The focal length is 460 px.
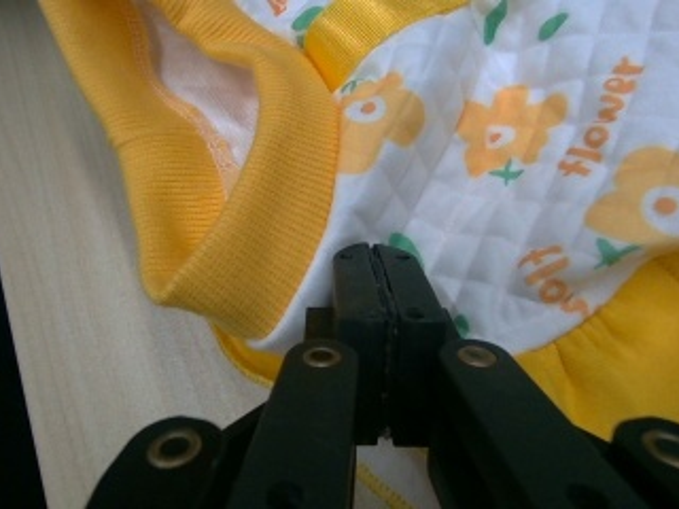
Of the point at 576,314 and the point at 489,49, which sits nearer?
the point at 576,314

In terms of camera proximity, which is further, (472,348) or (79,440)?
(79,440)

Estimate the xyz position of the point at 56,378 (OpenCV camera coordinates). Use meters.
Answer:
(-0.086, 0.038, 0.137)

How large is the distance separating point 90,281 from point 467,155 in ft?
0.405

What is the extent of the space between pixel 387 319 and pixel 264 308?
0.030 meters

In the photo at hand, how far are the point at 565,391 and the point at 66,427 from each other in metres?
0.131

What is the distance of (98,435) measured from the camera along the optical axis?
0.422ft

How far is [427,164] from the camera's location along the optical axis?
0.358ft

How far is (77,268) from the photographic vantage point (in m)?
0.152

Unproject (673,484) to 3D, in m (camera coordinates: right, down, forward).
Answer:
(0.036, 0.025, 0.050)

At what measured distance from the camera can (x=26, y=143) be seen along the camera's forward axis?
179mm

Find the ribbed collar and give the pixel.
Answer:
(232, 213)

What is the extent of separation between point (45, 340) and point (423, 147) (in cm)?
12.9

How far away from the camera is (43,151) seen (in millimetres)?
176

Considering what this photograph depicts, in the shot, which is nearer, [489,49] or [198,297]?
[198,297]

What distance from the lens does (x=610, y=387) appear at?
0.285 ft

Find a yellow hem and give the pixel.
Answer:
(648,342)

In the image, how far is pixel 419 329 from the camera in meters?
0.071

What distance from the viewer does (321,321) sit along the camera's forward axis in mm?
85
